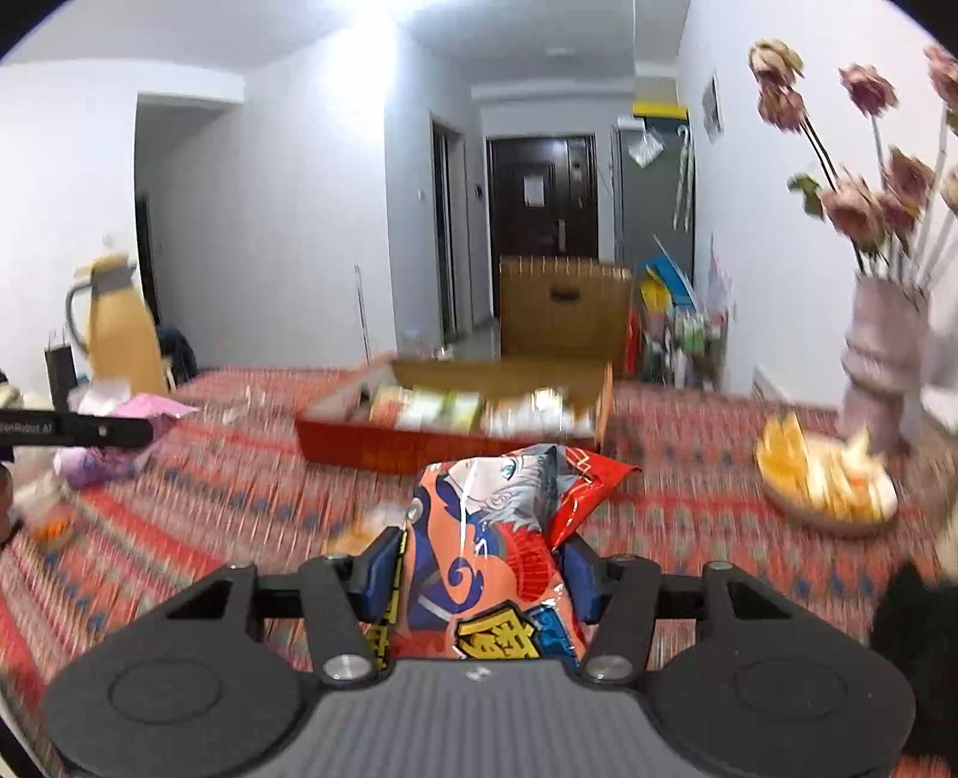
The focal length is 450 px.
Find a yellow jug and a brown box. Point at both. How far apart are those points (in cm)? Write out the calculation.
Yellow jug: pixel (121, 347), depth ≈ 54.1 cm
Brown box: pixel (563, 309), depth ≈ 123.1 cm
Difference in the image plane ≈ 85.2 cm
Depth difference = 123.1 - 54.1 = 69.0 cm
Distance = √(difference in the image plane² + depth difference²) = √(85.2² + 69.0²) = 109.6 cm
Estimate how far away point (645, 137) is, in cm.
233.6
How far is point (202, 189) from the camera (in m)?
2.87
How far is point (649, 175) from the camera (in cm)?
245.2
